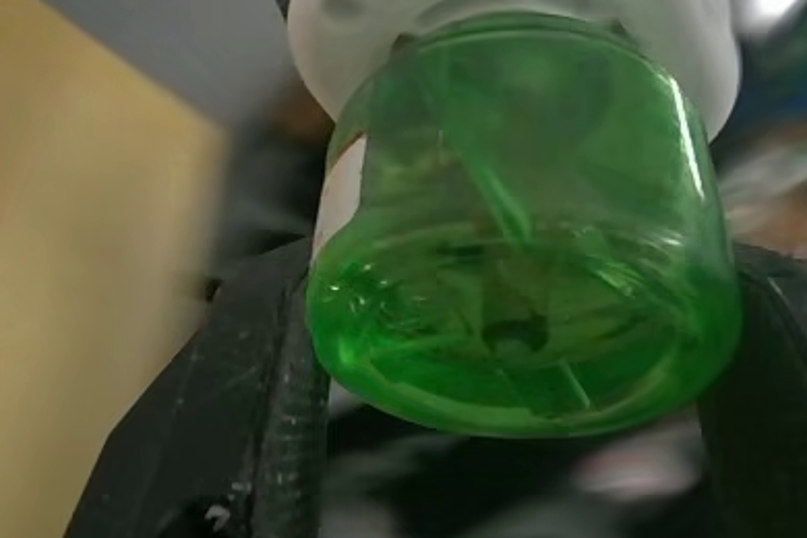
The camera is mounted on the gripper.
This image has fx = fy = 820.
1. Quick check: width of the green liquid bottle? Round it. Reply in plain English.
Something like 0.04 m.
2. Estimate depth: the green liquid bottle. Round it. Reply in plain English.
It's about 0.07 m away.
